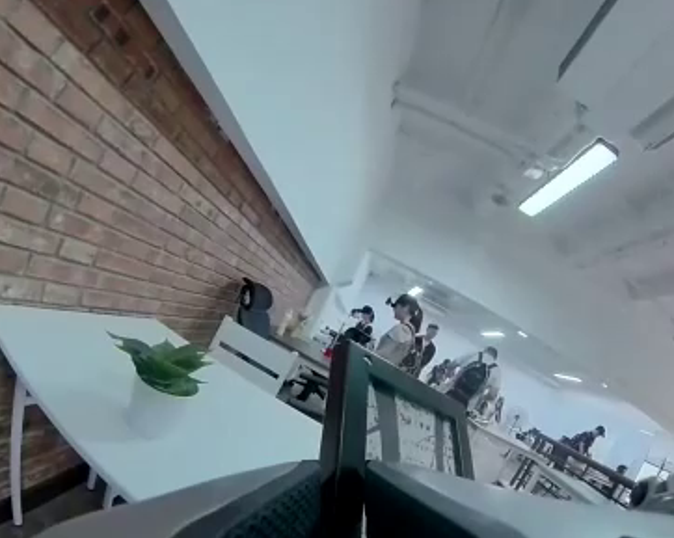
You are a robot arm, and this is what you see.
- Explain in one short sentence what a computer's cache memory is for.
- Cache memory keeps frequently used data close to the processor so it can be accessed faster.
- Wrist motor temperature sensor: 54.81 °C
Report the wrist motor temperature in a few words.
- 54.81 °C
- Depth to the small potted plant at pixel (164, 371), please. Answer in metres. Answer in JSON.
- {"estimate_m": 0.36}
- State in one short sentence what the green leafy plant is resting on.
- The green leafy plant is on a white table.
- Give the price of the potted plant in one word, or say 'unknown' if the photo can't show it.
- Unknown
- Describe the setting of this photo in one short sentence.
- It is a large indoor room with a brick wall, ceiling lights and several people in the background.
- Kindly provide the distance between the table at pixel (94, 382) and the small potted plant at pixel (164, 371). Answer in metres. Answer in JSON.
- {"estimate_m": 0.21}
